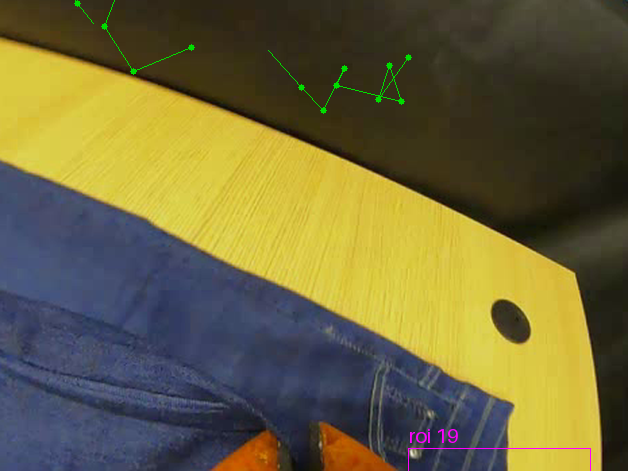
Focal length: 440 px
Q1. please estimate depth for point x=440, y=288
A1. The camera's distance to point x=440, y=288 comes out to 40.9 centimetres.

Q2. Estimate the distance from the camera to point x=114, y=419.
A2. The depth of point x=114, y=419 is 18.8 centimetres.

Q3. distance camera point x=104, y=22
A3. The z-distance from the camera to point x=104, y=22 is 39.6 centimetres.

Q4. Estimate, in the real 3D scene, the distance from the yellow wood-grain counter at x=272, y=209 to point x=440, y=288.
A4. The distance separating the yellow wood-grain counter at x=272, y=209 and point x=440, y=288 is roughly 18.5 centimetres.

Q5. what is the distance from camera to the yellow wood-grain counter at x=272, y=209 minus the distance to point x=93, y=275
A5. Measured from the camera, the yellow wood-grain counter at x=272, y=209 sits behind point x=93, y=275 by 15.1 centimetres.

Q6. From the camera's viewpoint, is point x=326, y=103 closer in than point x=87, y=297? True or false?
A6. false

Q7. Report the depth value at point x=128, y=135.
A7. The camera sees point x=128, y=135 at a depth of 39.0 centimetres.

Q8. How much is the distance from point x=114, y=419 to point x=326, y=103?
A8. The segment joining point x=114, y=419 and point x=326, y=103 has a length of 38.8 centimetres.

